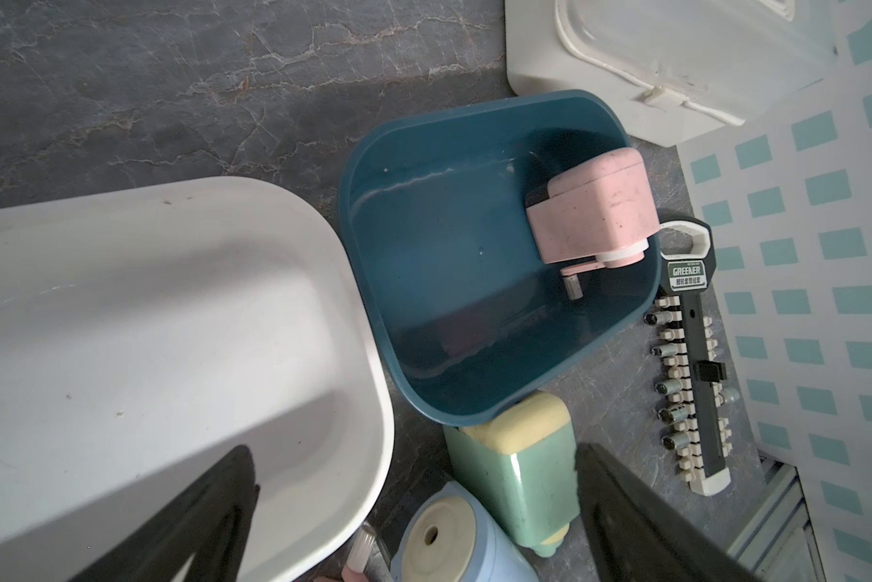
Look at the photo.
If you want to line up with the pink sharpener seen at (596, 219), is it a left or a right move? right
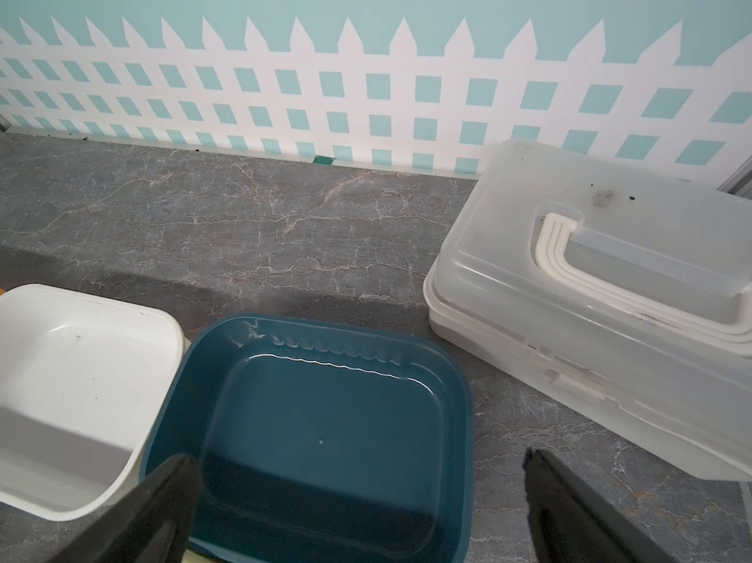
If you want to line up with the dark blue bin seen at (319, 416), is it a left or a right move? left
